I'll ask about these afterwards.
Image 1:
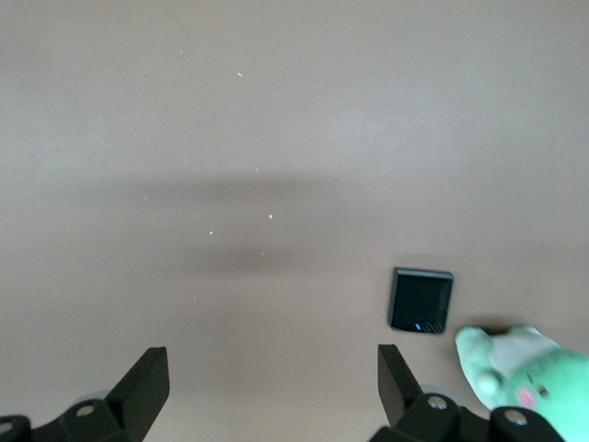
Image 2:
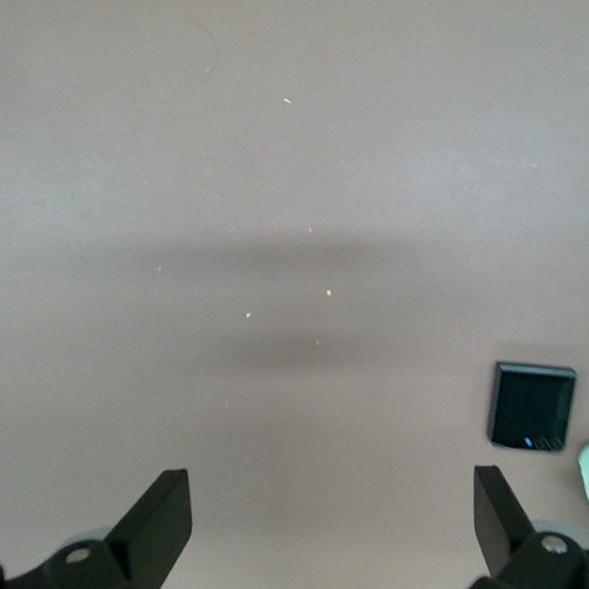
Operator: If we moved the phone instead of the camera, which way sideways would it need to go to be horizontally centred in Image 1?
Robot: left
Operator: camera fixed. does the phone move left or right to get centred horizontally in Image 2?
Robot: left
